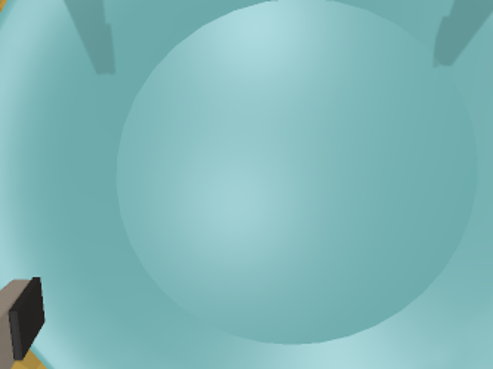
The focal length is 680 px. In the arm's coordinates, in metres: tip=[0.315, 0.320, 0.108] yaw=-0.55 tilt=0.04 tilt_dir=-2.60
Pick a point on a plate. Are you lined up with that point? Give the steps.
Plate: pixel (302, 150)
Where the gripper would land: (266, 164)
Offset right in the image ≈ 0.014 m
Offset up in the image ≈ 0.005 m
Image right, in the arm's axes = (cos(yaw), sin(yaw)) = (cos(-0.55), sin(-0.55)) = (0.853, -0.523)
Image up, in the arm's axes = (-sin(yaw), cos(yaw)) = (0.523, 0.853)
Move = offset right × image right + offset up × image up = 0.014 × (0.853, -0.523) + 0.005 × (0.523, 0.853) = (0.015, -0.003) m
Goal = tip + move = (0.315, 0.320) + (0.015, -0.003) = (0.330, 0.317) m
Length of the move = √(0.015² + (-0.003)²) = 0.015 m
Lined up (within 0.02 m)? 0.015 < 0.02, so yes
